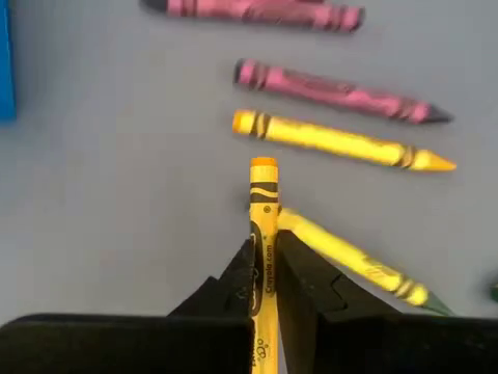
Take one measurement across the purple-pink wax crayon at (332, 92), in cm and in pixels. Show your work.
Actual size ≈ 9.2 cm
Opposite edges: (236, 70), (450, 120)
Size in the image = sqrt((450 - 236)^2 + (120 - 70)^2) = 220 px
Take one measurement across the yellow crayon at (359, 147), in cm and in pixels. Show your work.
Actual size ≈ 9.3 cm
Opposite edges: (233, 119), (455, 169)
Size in the image = sqrt((455 - 233)^2 + (169 - 119)^2) = 228 px
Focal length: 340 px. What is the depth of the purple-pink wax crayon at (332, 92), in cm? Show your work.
Depth = focal length * actual size / size in the image = 340 * 9.2 / 220 = 14.2 cm
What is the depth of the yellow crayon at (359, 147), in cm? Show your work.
Depth = focal length * actual size / size in the image = 340 * 9.3 / 228 = 13.9 cm
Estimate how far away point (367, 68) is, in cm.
14.2
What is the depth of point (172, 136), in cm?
13.8
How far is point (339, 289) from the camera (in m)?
0.067
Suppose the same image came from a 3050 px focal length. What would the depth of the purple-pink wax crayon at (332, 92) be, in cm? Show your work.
Depth = focal length * actual size / size in the image = 3050 * 9.2 / 220 = 127.5 cm
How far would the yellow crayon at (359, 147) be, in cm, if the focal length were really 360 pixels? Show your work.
Depth = focal length * actual size / size in the image = 360 * 9.3 / 228 = 14.7 cm
